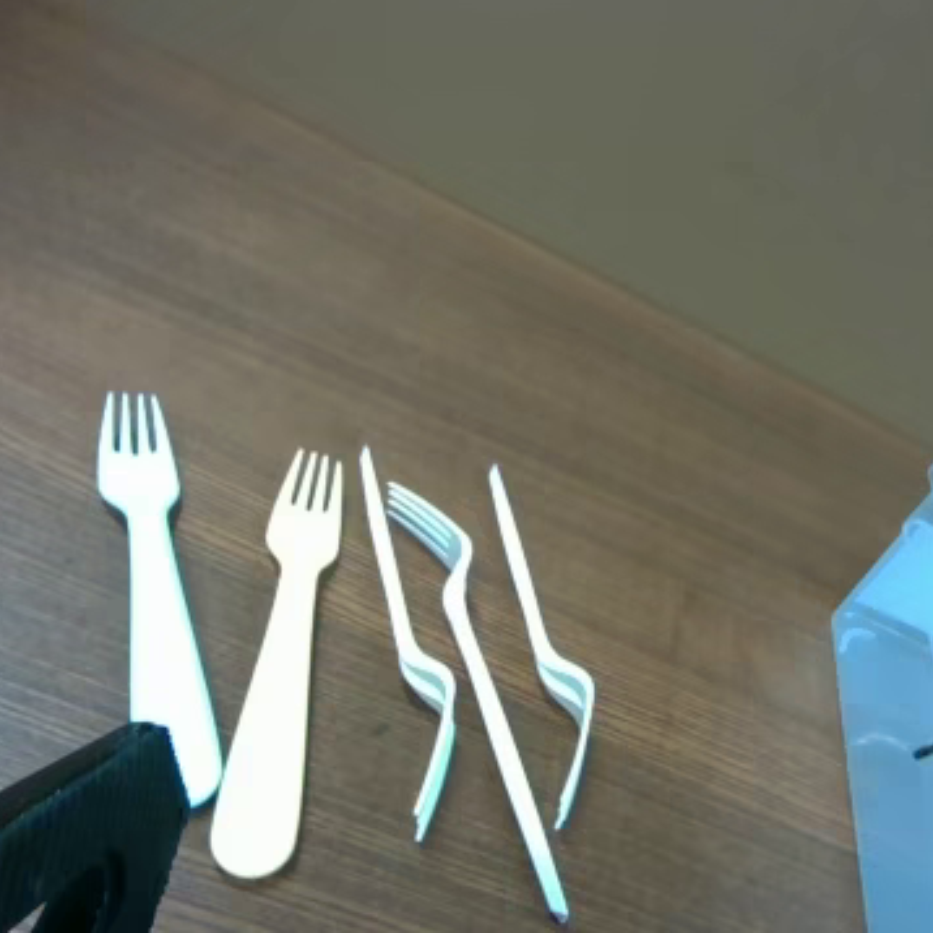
Prompt: After turning the printed photo 360 degrees, which side of the plastic fork seen at (415, 514) is the white fork seen at (136, 478) on, left or right?
Response: left

Prompt: Suppose a hand presses on the camera-view right side of the plastic fork seen at (415, 514) and shoves it sideways; will the plastic fork seen at (415, 514) go toward the gripper or away from the gripper?
Response: away from the gripper

Prompt: From the camera's perspective, should a hand pushing the white fork seen at (136, 478) sideways toward the gripper start on its right or left side?
Response: left

